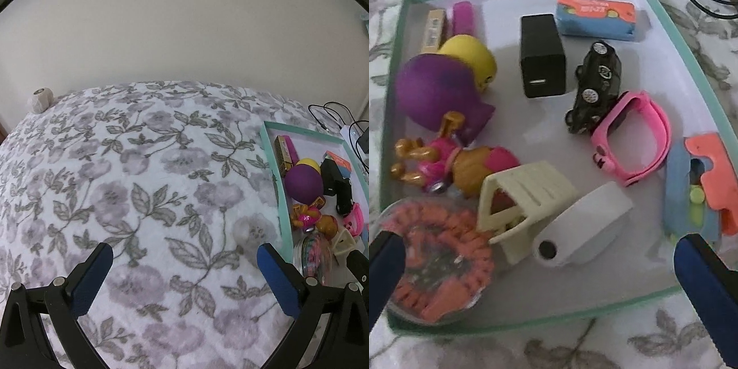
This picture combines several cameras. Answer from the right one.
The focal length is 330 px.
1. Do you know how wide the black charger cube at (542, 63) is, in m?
approx. 0.029 m
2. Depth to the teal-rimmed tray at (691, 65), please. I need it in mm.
approx. 223 mm
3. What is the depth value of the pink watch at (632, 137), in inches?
approx. 8.6 in
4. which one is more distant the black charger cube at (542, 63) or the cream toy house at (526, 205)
the black charger cube
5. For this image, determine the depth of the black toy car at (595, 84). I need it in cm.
approx. 20.7 cm
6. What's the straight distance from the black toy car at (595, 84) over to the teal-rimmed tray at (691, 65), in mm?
approx. 83 mm
